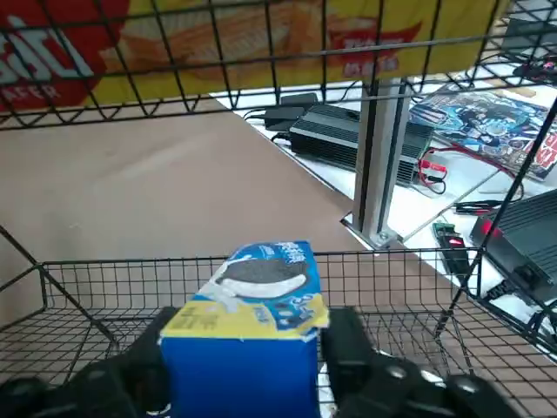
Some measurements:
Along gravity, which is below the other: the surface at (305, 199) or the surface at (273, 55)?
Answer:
The surface at (305, 199).
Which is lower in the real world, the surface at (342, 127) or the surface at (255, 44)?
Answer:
The surface at (342, 127).
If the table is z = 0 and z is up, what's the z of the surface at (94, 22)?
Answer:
38.2 centimetres.
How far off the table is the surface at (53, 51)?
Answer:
37.5 centimetres.
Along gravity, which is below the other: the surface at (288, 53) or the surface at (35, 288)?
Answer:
The surface at (35, 288).
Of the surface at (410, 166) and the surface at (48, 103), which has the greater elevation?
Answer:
The surface at (48, 103).
